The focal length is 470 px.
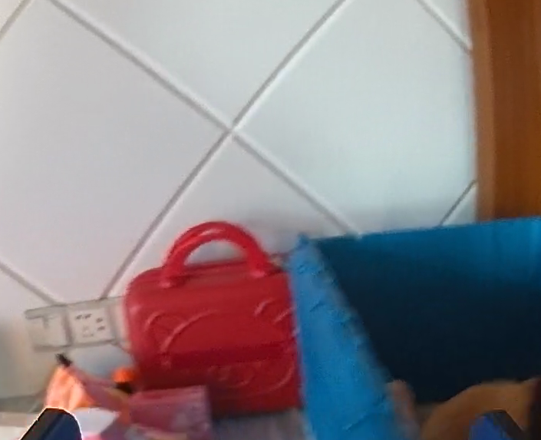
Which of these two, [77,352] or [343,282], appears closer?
[343,282]

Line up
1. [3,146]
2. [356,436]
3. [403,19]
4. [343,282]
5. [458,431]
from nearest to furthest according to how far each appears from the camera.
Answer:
[356,436], [458,431], [343,282], [3,146], [403,19]

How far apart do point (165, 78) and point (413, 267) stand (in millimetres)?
475

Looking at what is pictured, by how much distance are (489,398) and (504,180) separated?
502 millimetres

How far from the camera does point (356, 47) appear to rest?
2.528 ft

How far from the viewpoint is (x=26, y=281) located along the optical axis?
29.43 inches

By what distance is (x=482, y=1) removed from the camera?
0.678m

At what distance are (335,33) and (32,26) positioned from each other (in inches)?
19.83

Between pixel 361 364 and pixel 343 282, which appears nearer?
pixel 361 364

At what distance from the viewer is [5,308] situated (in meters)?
0.748

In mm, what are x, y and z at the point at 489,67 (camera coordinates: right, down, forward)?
(361, -261, 704)

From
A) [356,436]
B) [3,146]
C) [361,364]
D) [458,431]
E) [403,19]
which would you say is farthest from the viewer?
[403,19]

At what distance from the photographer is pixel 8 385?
77.6cm

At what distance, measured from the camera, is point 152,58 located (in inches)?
28.19

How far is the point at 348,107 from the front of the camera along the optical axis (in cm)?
79.0

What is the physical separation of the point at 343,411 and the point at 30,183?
0.654 m

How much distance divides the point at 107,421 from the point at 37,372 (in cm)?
39.9

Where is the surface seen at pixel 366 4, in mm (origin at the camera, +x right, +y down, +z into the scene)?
(164, -379, 757)

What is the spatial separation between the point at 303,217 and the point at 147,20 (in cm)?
42.4

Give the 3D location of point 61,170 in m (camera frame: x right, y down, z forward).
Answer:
(-0.342, -0.087, 0.724)

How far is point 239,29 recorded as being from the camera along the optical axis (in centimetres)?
73.1

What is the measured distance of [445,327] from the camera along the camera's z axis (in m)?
0.620

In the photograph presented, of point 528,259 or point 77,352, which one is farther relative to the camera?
point 77,352
